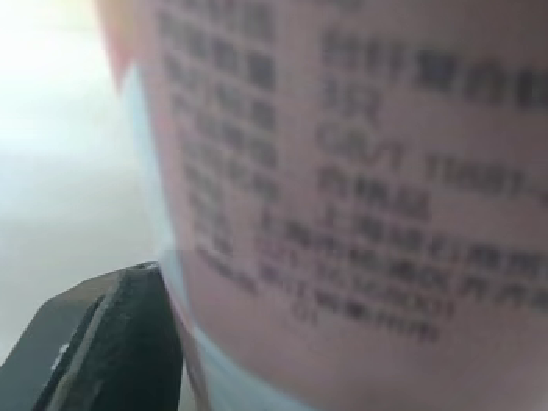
1. Estimate the extra distance from the camera to point <125, 310> compared with the tube at <456, 164>. Answer in centimeters.
3.3 centimeters.
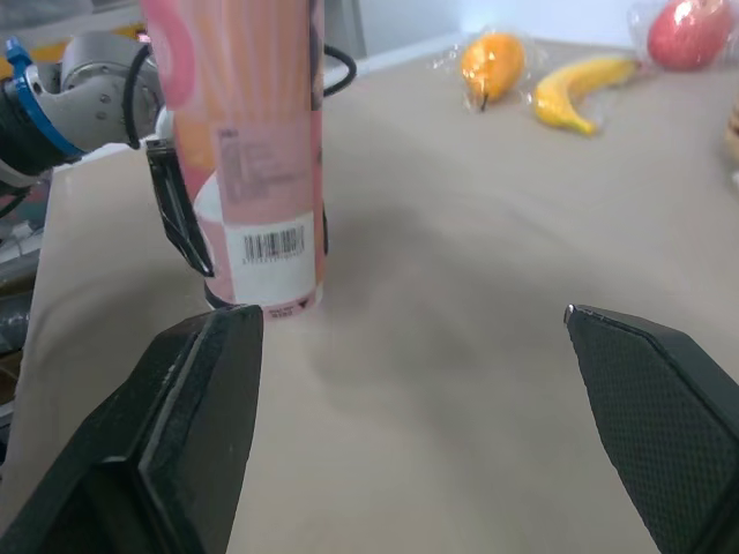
2. Estimate the extra distance from the camera to point <723, 170> compared with the table at <461, 346>. Answer in centimeters.
9.4 centimeters.
